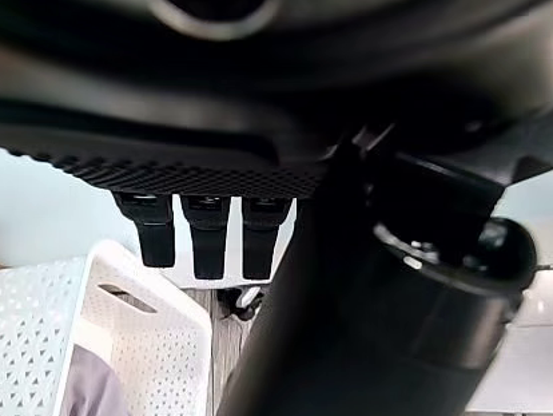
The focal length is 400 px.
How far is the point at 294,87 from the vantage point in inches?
2.31

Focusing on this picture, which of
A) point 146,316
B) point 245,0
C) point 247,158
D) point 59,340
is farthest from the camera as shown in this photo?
point 146,316

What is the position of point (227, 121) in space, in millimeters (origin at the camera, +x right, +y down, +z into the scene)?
(-8, -13, 64)

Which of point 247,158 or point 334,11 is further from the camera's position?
point 247,158

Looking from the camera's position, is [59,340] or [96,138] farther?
[59,340]

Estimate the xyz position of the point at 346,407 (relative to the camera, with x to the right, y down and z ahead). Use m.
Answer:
(0.011, 0.031, 0.061)

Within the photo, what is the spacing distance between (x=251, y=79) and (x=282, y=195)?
0.032 meters

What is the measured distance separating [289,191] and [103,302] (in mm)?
449

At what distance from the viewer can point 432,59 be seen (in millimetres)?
55

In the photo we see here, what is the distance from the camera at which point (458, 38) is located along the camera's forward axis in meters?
0.053

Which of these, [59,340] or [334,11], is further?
[59,340]

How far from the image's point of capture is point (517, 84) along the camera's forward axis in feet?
0.189

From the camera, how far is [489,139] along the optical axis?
63 mm

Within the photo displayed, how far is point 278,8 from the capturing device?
0.050 m

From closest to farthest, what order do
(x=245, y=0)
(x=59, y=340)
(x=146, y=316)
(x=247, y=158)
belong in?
(x=245, y=0), (x=247, y=158), (x=59, y=340), (x=146, y=316)

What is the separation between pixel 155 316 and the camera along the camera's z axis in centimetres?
50.1

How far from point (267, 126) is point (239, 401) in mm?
49

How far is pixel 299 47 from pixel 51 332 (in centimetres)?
31.1

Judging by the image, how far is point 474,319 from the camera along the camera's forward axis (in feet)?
0.185

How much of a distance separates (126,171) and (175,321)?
1.485 ft

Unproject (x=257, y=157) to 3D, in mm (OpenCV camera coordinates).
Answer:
(-4, -9, 73)

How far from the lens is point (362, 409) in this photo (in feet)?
0.197

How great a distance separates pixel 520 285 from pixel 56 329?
31.4cm
